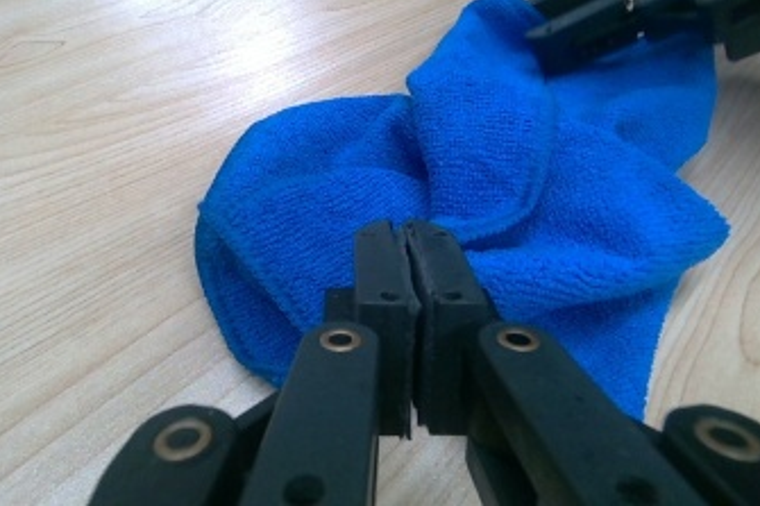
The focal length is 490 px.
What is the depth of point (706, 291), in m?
0.167
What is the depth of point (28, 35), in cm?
22.5
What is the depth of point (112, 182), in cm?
17.7
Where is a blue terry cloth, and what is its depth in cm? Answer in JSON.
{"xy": [511, 155], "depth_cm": 14.5}
